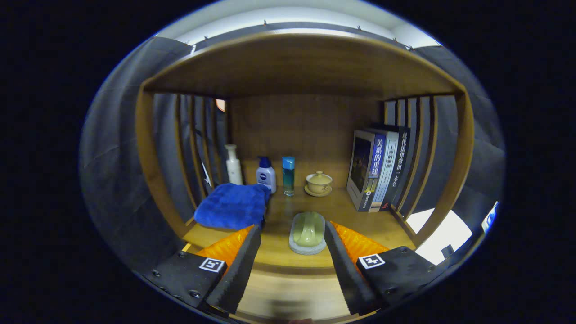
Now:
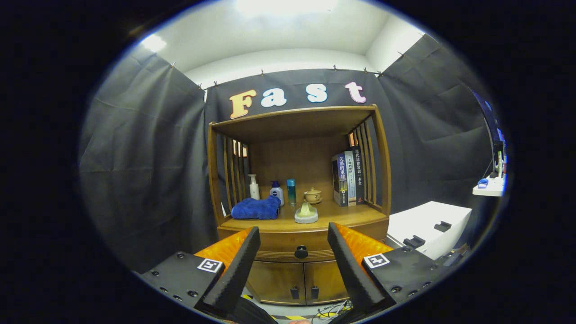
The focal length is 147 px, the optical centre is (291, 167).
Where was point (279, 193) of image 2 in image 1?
[269, 177]
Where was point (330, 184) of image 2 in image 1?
[346, 168]
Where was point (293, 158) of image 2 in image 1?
[295, 123]
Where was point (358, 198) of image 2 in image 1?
[384, 203]
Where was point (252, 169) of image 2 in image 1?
[232, 136]
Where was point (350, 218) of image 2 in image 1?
hidden
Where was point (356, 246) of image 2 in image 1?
on the gripper
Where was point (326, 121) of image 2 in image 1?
[373, 73]
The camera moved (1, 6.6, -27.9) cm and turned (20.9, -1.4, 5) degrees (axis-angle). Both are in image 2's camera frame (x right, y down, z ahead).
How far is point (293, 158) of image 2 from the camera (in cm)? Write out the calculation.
Match in image 1: (295, 123)
Lens distortion: too large to triangulate
Depth ≈ 78.7 cm
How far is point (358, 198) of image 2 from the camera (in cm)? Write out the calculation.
Match in image 1: (384, 203)
Lens distortion: too large to triangulate
Depth ≈ 56.4 cm
